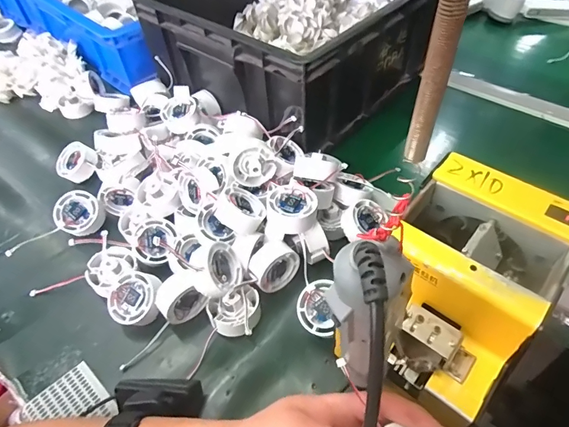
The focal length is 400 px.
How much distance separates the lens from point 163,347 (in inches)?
16.83

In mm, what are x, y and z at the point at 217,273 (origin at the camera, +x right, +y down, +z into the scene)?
(-67, 59, 398)

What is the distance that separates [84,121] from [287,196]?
46.5 cm

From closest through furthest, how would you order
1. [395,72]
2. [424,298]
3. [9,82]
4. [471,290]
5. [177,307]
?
[471,290], [424,298], [177,307], [395,72], [9,82]

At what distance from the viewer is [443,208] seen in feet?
1.204

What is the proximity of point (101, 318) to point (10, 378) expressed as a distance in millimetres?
100

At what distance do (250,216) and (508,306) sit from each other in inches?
10.11

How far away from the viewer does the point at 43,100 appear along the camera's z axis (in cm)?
73.4

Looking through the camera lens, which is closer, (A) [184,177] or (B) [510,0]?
(A) [184,177]

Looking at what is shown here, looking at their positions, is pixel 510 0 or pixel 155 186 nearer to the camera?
pixel 155 186

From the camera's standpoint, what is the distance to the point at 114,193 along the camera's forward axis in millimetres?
516

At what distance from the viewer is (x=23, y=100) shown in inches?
29.48

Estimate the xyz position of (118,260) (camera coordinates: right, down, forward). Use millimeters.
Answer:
(-191, 54, 463)

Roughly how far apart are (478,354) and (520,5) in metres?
0.815

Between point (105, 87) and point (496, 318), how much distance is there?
2.339 feet

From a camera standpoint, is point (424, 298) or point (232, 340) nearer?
point (424, 298)

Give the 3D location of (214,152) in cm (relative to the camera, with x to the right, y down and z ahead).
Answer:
(-9.2, -8.0, 52.4)

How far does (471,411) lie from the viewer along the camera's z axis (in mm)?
290

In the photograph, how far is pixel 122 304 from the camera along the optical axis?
0.427 meters

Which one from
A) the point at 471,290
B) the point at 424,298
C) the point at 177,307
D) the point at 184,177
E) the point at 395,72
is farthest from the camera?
the point at 395,72

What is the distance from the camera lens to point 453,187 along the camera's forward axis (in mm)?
346

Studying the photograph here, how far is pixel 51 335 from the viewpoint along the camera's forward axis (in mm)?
432

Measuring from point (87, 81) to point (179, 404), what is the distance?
0.562 meters
